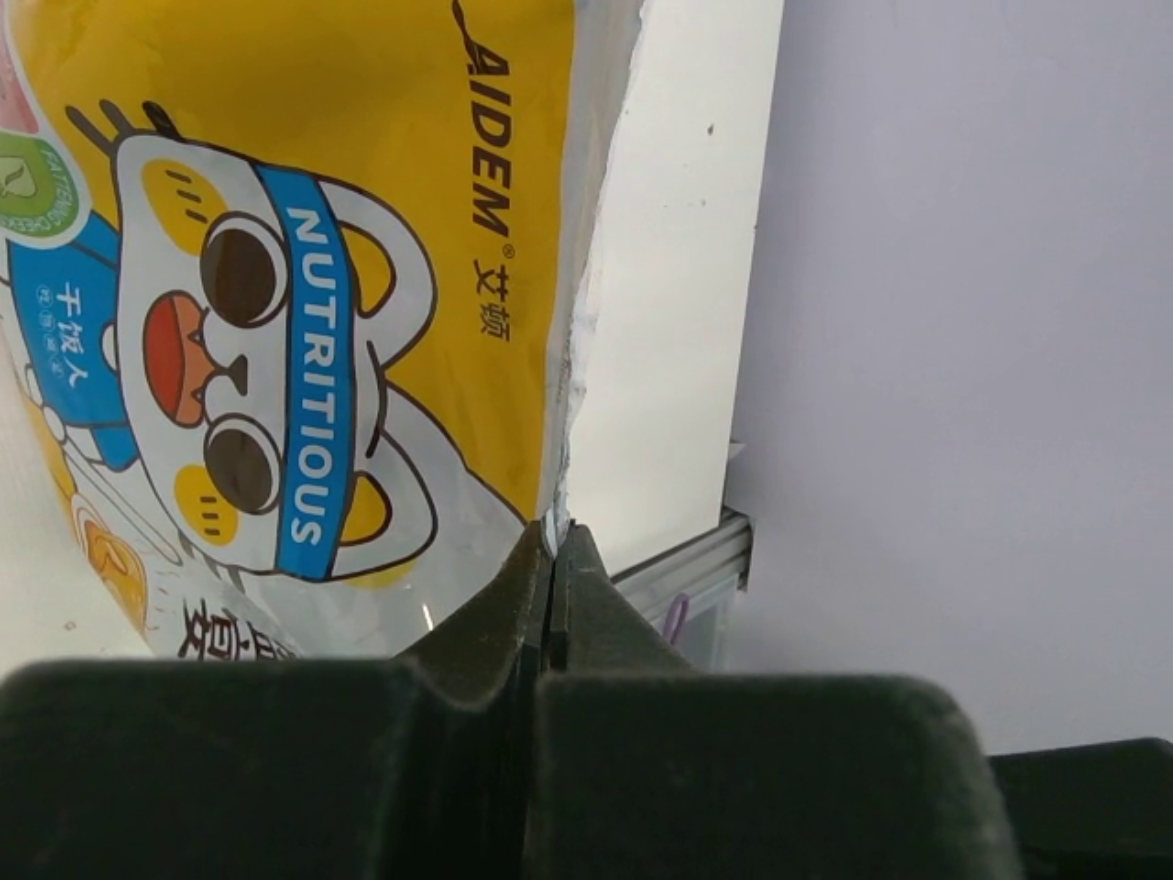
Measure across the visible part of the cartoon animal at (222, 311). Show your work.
Real size ≈ 12.1 cm
Opposite edges: (150, 105), (316, 579)
Apparent size = √((316 - 150)² + (579 - 105)²) = 502 px
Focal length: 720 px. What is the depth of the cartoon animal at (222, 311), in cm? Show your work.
Distance = focal length · real size / apparent size = 720 · 12.1 / 502 = 17.4 cm
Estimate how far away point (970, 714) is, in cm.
65.4
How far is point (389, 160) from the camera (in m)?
0.15
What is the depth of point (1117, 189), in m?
0.48
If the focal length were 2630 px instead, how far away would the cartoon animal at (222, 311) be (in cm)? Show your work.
Distance = focal length · real size / apparent size = 2630 · 12.1 / 502 = 63.4 cm
